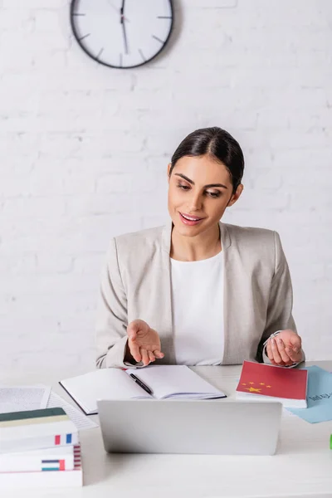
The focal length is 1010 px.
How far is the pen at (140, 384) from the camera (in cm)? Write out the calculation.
Edge pixels: (129, 373), (152, 394)
Real size across the line of sight ~ 6.1 cm
Apparent size = sqrt((152 - 129)**2 + (394 - 373)**2) = 31 px
Distance from the camera = focal length * real size / apparent size = 1010 * 6.1 / 31 = 198.7 cm
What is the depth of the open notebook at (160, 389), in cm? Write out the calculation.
Edge pixels: (60, 382), (225, 396)
Real size across the line of sight ~ 32.1 cm
Apparent size = sqrt((225 - 60)**2 + (396 - 382)**2) = 166 px
Distance from the camera = focal length * real size / apparent size = 1010 * 32.1 / 166 = 195.3 cm
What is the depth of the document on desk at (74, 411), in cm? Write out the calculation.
Edge pixels: (50, 392), (96, 426)
Real size across the line of sight ~ 10.7 cm
Apparent size = sqrt((96 - 50)**2 + (426 - 392)**2) = 57 px
Distance from the camera = focal length * real size / apparent size = 1010 * 10.7 / 57 = 189.6 cm
